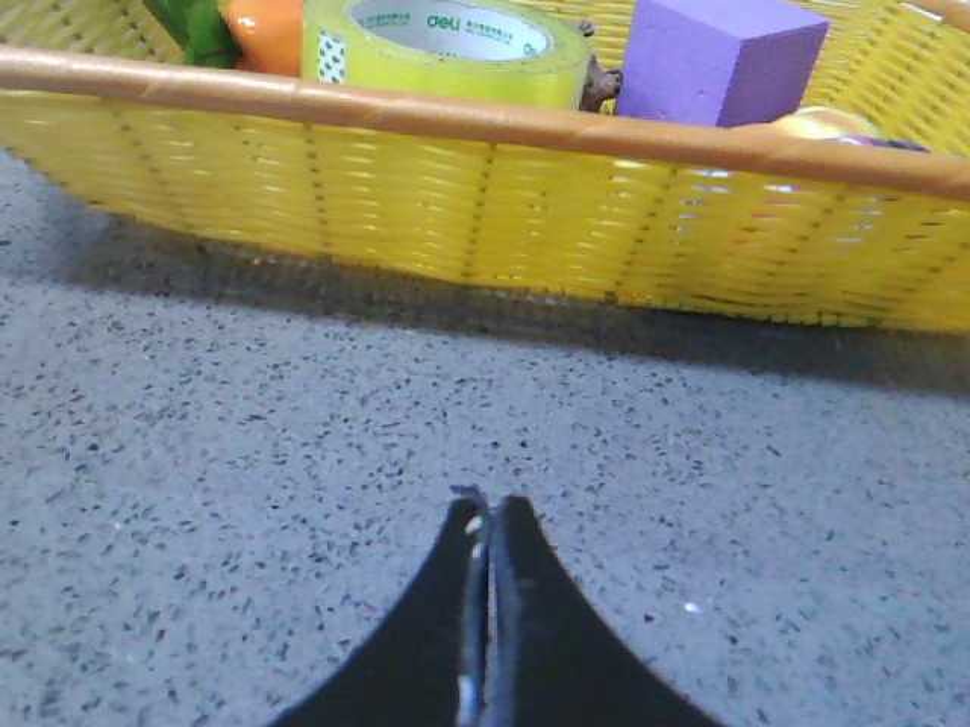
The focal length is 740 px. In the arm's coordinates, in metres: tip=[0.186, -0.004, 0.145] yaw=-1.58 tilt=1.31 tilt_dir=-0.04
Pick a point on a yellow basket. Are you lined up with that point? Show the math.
Yellow basket: pixel (470, 193)
Spot straight below the gripper: (470, 696)
Offset right in the image ≈ -0.005 m
Offset up in the image ≈ 0.104 m
Image right, in the arm's axes = (cos(yaw), sin(yaw)) = (cos(-1.58), sin(-1.58)) = (-0.009, -1.000)
Image up, in the arm's axes = (-sin(yaw), cos(yaw)) = (1.000, -0.009)
Move = offset right × image right + offset up × image up = -0.005 × (-0.009, -1.000) + 0.104 × (1.000, -0.009) = (0.104, 0.004) m
New position = tip + move = (0.186, -0.004) + (0.104, 0.004) = (0.290, 0.000) m
Distance to move = √(0.104² + 0.004²) = 0.104 m
Lined up (within 0.02 m)? 0.104 ≥ 0.02, so no
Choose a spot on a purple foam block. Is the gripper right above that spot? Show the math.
Purple foam block: pixel (708, 61)
Spot straight below the gripper: (470, 696)
Offset right in the image ≈ 0.095 m
Offset up in the image ≈ 0.247 m
Image right, in the arm's axes = (cos(yaw), sin(yaw)) = (cos(-1.58), sin(-1.58)) = (-0.009, -1.000)
Image up, in the arm's axes = (-sin(yaw), cos(yaw)) = (1.000, -0.009)
Move = offset right × image right + offset up × image up = 0.095 × (-0.009, -1.000) + 0.247 × (1.000, -0.009) = (0.246, -0.097) m
New position = tip + move = (0.186, -0.004) + (0.246, -0.097) = (0.432, -0.101) m
Distance to move = √(0.246² + (-0.097)²) = 0.264 m
Lined up (within 0.02 m)? 0.264 ≥ 0.02, so no
